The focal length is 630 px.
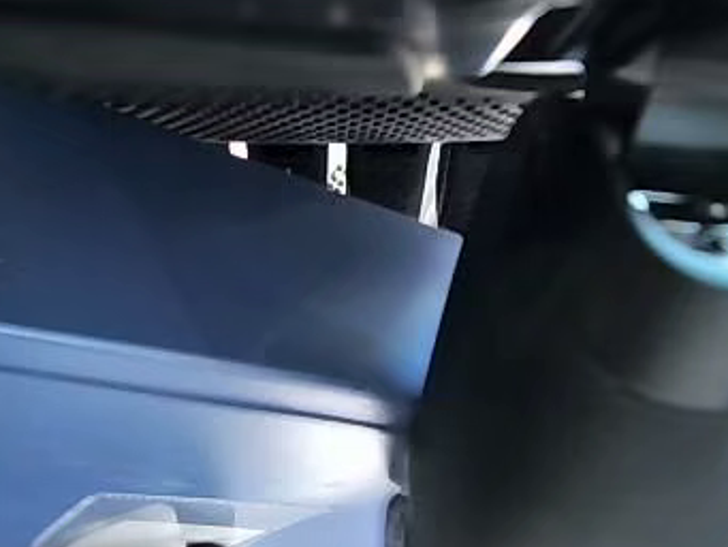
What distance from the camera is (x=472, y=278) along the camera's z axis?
0.066 m

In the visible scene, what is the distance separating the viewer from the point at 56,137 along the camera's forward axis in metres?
0.089

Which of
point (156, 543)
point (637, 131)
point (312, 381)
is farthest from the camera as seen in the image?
point (156, 543)

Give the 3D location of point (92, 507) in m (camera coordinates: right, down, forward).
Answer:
(-0.047, 0.041, 0.106)

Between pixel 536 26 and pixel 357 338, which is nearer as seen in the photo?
pixel 536 26

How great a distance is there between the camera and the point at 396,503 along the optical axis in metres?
0.089

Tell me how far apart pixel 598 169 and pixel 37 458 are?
90mm

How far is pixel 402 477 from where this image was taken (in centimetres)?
8.7

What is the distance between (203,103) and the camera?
0.079 metres

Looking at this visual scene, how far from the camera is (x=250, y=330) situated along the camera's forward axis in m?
0.081

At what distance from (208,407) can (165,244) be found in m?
0.023

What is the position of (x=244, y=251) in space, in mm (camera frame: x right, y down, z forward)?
(-17, -3, 88)

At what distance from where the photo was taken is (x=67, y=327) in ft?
0.253

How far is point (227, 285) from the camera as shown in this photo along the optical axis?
84 mm

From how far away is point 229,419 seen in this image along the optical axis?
0.086 meters

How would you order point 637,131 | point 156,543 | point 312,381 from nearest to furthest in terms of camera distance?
point 637,131 < point 312,381 < point 156,543

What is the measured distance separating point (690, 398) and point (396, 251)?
0.164 feet

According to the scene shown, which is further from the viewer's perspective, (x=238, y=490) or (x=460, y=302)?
(x=238, y=490)

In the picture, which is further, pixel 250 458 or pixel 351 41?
pixel 250 458

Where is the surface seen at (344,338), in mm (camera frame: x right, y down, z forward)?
(-3, 9, 84)

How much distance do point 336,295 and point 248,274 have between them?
1.2 centimetres
